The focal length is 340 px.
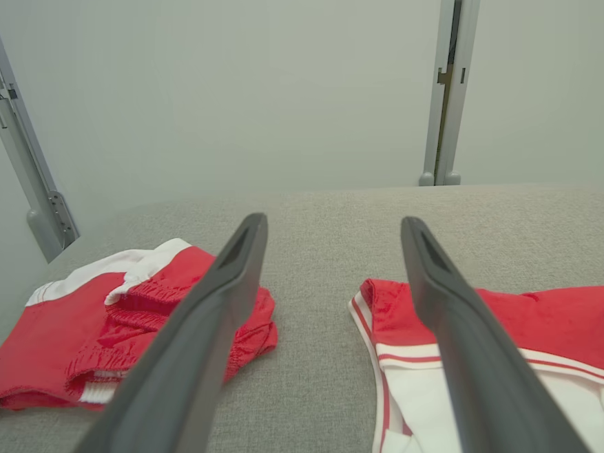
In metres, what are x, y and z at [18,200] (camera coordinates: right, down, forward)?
(-0.611, -0.056, 0.741)

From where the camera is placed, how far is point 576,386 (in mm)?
199

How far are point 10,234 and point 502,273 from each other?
901 millimetres

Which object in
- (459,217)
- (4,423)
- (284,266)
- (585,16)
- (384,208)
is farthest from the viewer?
(585,16)

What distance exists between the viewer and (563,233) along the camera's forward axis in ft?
1.18

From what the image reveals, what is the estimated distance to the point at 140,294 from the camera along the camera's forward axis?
26.5 centimetres

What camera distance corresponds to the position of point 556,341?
0.737 feet

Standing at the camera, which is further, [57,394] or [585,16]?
[585,16]

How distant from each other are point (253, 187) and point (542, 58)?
30.17 inches

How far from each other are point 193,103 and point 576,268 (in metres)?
0.79

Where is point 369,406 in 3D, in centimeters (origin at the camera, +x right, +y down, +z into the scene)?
(4.5, 11.8, 22.2)

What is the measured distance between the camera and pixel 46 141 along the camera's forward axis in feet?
2.76

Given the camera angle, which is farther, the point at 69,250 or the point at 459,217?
the point at 69,250

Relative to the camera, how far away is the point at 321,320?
11.10 inches

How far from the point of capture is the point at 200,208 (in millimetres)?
486

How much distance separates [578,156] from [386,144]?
20.61 inches

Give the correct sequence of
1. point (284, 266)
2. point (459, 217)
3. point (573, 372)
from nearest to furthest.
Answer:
point (573, 372)
point (284, 266)
point (459, 217)

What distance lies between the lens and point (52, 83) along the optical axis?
0.77 m

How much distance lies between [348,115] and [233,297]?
0.80 meters

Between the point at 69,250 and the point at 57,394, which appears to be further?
the point at 69,250

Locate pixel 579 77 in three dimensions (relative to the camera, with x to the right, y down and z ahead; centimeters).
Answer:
(67.1, -36.0, 73.5)

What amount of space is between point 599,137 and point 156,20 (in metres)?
1.12

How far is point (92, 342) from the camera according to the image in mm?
236
